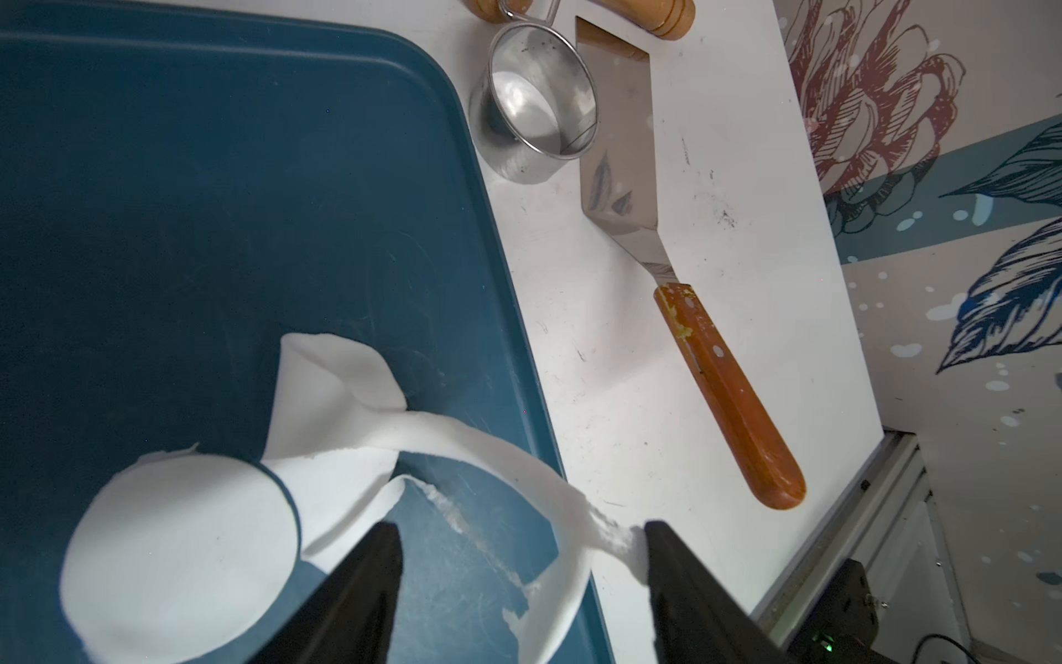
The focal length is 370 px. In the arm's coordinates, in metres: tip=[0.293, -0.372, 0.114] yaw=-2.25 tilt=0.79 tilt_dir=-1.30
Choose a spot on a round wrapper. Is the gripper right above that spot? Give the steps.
Round wrapper: at (179, 546)
Going straight down, the gripper lands at: (424, 466)
Gap right in the image ≈ -0.085 m
Gap up in the image ≈ -0.016 m
Image right, in the arm's axes = (cos(yaw), sin(yaw)) = (cos(-2.25), sin(-2.25)) = (-0.628, -0.778)
Image up, in the arm's axes = (-sin(yaw), cos(yaw)) = (0.778, -0.628)
Move = gap right · image right + gap up · image up = -0.085 · (-0.628, -0.778) + (-0.016) · (0.778, -0.628) = (0.041, 0.076) m
Goal = tip + move = (0.293, -0.372) + (0.041, 0.076) = (0.334, -0.296) m
Length of the move = √(0.041² + 0.076²) = 0.086 m
Lined up (within 0.02 m)? 0.086 ≥ 0.02, so no
